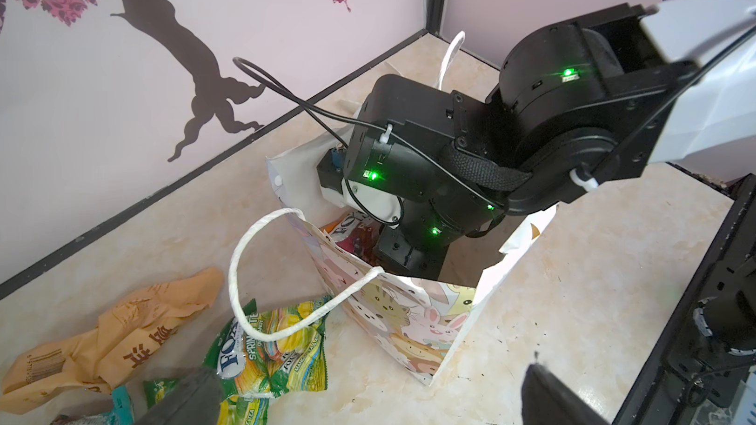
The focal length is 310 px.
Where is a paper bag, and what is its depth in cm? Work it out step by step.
Location: (90, 361)
Edges: (97, 321), (127, 375)
Apparent size = √((127 − 97)² + (375 − 321)²) = 62 px
True size ≈ 7.8 cm
Distance = focal length × true size ÷ apparent size = 310 × 7.8 ÷ 62 = 39.0 cm
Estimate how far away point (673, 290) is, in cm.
46.0
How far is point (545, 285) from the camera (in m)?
0.472
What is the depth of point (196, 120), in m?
0.598
